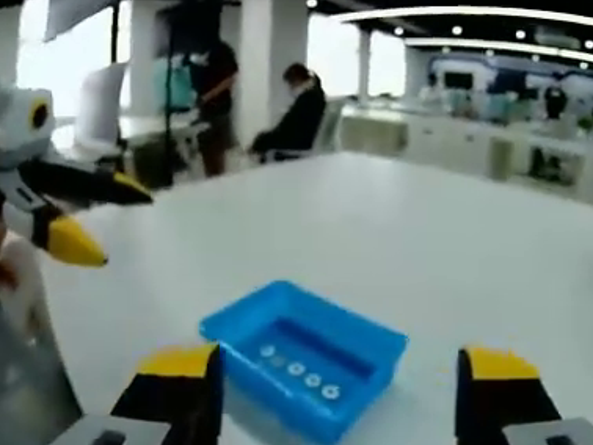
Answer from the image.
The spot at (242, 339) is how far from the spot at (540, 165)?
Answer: 439 centimetres
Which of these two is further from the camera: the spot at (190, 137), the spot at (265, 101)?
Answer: The spot at (265, 101)
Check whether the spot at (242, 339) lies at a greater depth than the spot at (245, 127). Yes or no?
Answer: No
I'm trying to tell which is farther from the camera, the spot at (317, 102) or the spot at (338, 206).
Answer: The spot at (317, 102)
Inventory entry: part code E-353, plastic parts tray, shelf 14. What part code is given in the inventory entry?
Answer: The part code given is E-353.
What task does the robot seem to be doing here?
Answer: It seems to be handling small ring-shaped parts that are in a tray on the table.
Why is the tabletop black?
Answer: The tabletop isn't black; it is white.
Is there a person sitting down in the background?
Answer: Yes, a person in dark clothes is sitting in the background.
